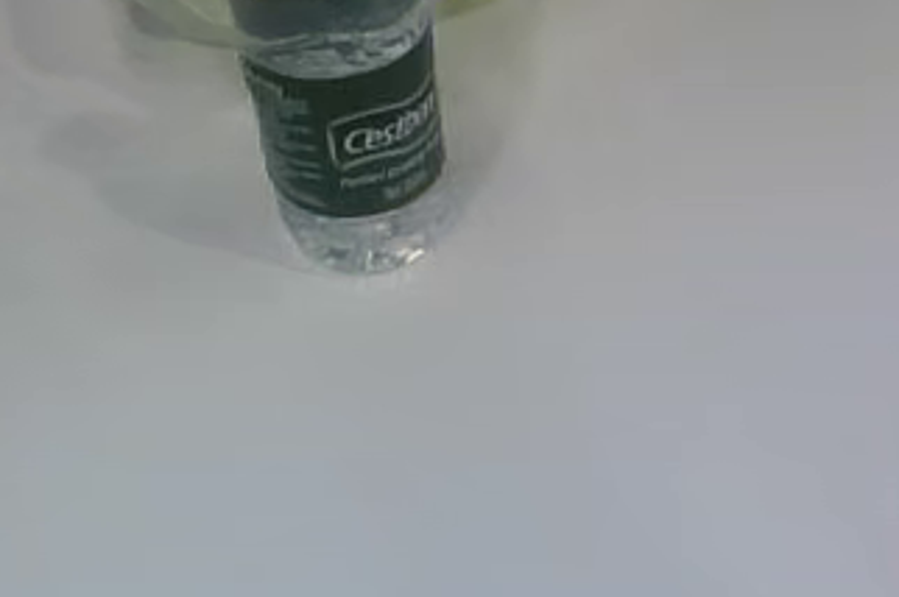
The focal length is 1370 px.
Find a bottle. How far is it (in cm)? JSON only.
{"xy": [330, 6], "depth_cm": 39.2}
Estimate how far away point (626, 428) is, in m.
0.426
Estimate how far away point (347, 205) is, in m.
0.446
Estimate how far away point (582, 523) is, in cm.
40.6
